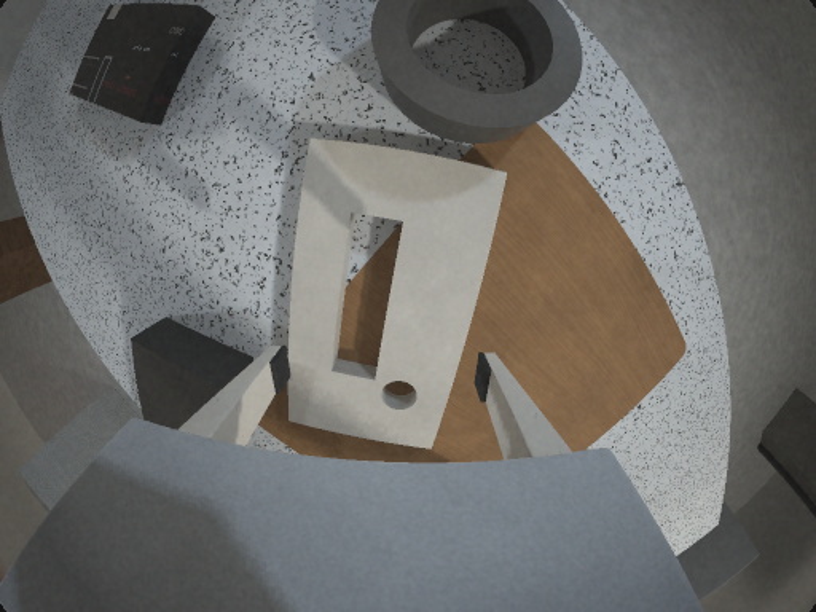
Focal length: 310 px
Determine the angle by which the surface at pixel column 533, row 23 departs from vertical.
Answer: approx. 0 degrees
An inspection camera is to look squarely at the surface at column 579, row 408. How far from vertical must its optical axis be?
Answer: approx. 0 degrees
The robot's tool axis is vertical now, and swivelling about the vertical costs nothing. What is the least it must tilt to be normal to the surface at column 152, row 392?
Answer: approx. 0 degrees
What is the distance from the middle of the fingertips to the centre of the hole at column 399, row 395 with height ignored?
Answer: approx. 6 cm
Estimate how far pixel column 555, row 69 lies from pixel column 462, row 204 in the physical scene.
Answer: approx. 9 cm
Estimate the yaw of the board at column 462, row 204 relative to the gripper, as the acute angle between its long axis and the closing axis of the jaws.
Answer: approx. 81 degrees
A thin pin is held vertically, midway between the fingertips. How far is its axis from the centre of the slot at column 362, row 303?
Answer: approx. 2 cm
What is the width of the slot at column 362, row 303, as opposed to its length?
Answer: approx. 3 cm
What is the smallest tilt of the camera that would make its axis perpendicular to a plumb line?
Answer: approx. 70 degrees
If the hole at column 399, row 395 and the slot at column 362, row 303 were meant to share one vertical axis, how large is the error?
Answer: approx. 7 cm
